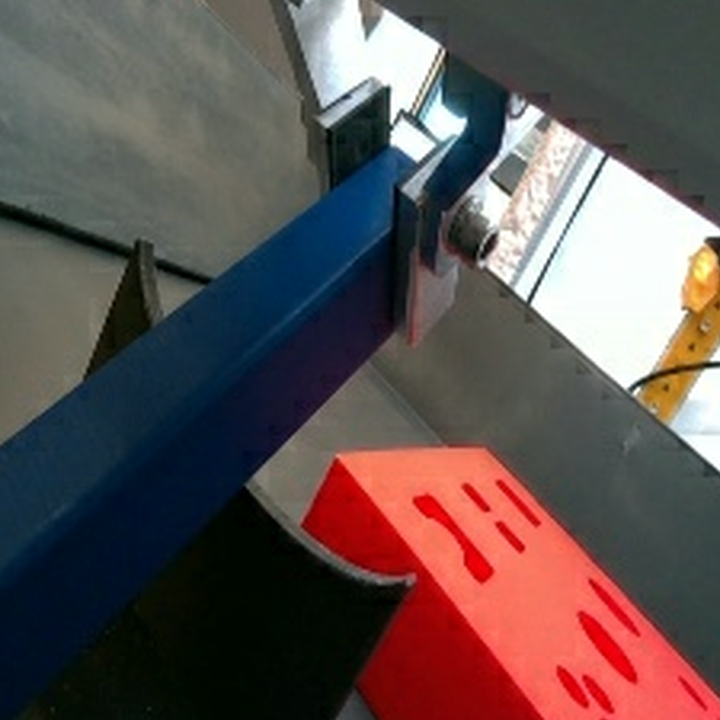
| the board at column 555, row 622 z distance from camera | 233 millimetres |
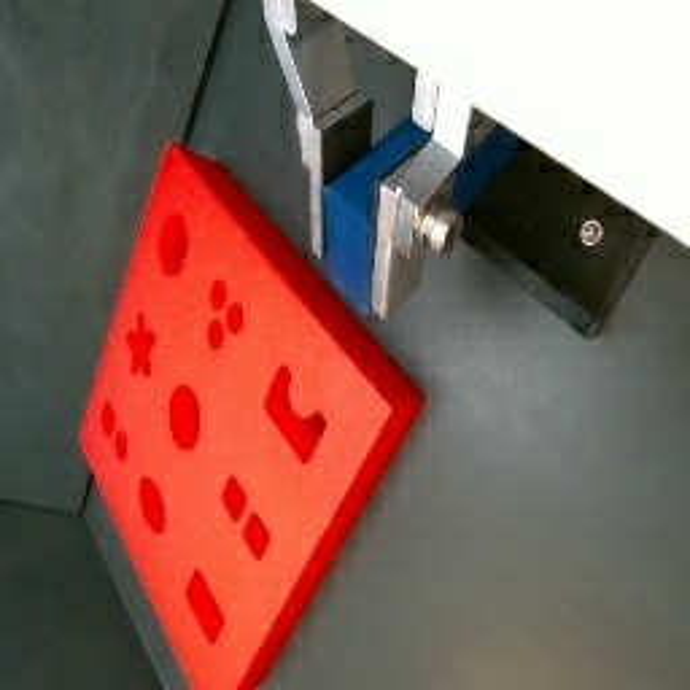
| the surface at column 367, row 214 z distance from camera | 130 millimetres |
